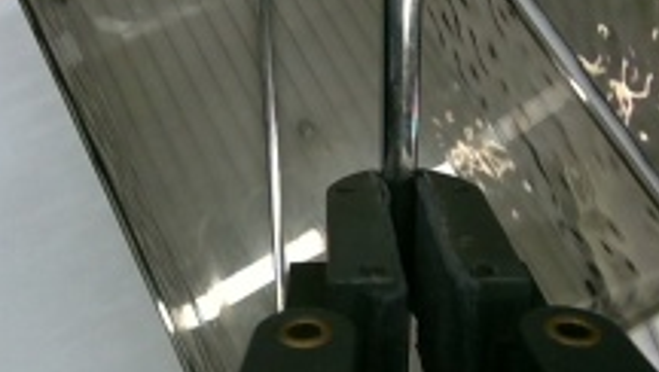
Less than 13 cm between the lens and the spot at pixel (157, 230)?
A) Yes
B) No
B

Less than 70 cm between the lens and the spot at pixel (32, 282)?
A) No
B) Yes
B

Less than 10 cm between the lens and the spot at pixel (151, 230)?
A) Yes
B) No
B

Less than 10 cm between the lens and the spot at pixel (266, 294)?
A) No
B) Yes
A

